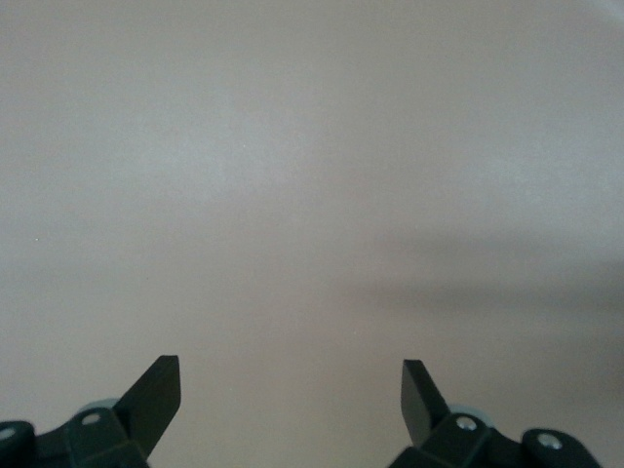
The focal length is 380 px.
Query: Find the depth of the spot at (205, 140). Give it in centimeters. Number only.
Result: 59.6
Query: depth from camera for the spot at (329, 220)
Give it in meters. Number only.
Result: 0.599
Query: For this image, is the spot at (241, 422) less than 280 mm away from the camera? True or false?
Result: False.
